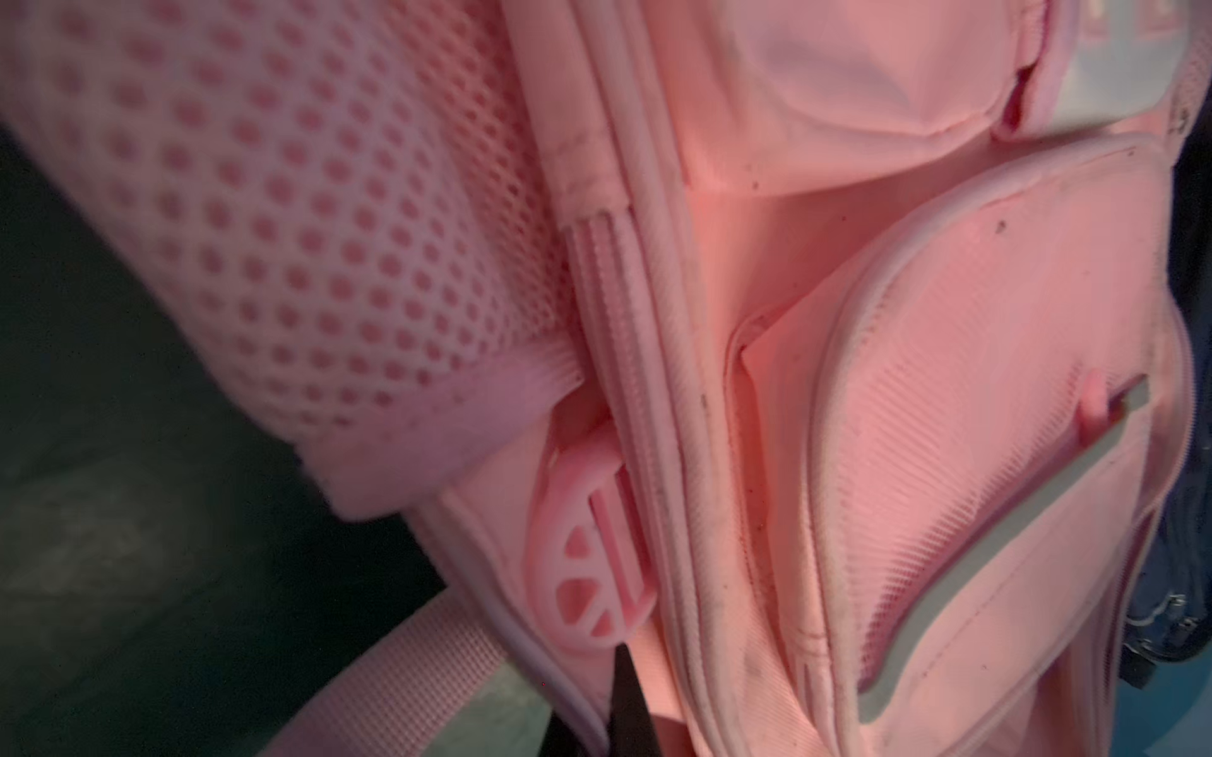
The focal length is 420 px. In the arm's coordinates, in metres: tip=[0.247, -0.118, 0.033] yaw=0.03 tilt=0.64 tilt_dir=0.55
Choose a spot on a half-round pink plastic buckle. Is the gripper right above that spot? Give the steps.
Half-round pink plastic buckle: at (591, 563)
Where the gripper would land: (600, 629)
Gap right in the picture ≈ -0.006 m
Gap up in the picture ≈ 0.019 m
Picture right, in the arm's axes = (cos(yaw), sin(yaw)) = (cos(0.03), sin(0.03)) = (1.000, 0.030)
Picture up, in the arm's axes = (-sin(yaw), cos(yaw)) = (-0.030, 1.000)
Move = gap right × picture right + gap up × picture up = -0.006 × (1.000, 0.030) + 0.019 × (-0.030, 1.000) = (-0.007, 0.019) m
Goal = tip + move = (0.247, -0.118) + (-0.007, 0.019) = (0.240, -0.099) m
Distance to move = √((-0.007)² + 0.019²) = 0.02025 m
Lined up (within 0.02 m)? 0.02025 ≥ 0.02, so no
